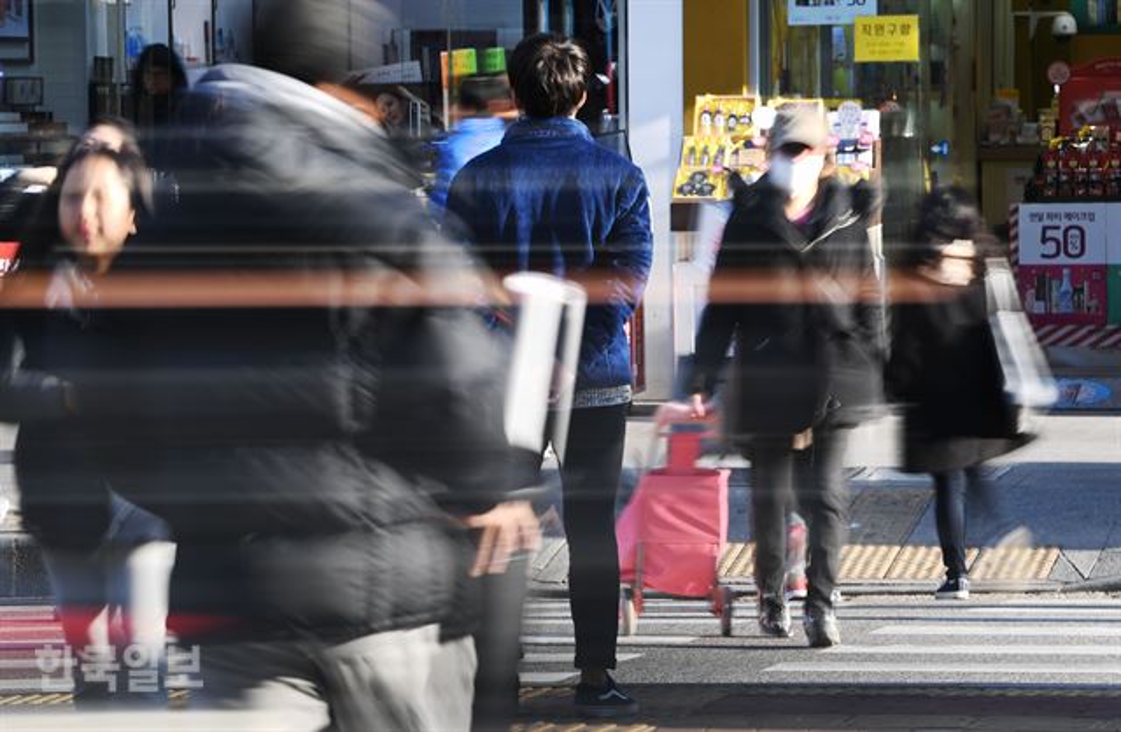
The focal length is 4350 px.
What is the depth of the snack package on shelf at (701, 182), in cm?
2331.2
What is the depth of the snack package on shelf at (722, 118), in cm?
2362.5
